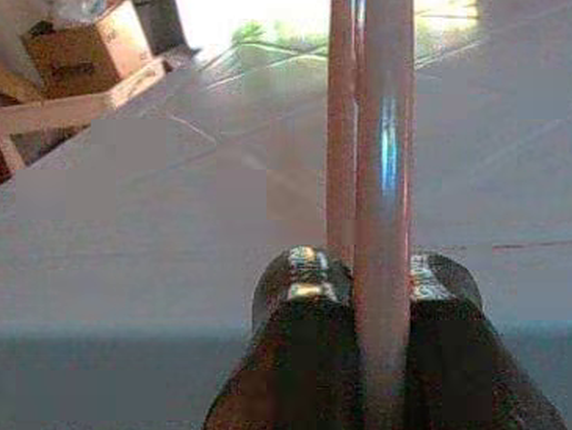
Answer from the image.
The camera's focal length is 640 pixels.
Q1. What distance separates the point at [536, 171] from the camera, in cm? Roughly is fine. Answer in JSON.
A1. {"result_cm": 20}

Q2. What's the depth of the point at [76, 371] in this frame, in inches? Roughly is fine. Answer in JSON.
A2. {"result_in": 7}

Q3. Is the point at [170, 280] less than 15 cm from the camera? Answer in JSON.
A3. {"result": false}

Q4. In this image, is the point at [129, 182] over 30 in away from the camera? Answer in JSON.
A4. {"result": false}

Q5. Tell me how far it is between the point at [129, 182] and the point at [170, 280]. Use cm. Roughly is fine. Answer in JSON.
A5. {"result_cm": 12}

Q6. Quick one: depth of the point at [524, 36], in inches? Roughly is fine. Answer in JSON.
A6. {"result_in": 15}

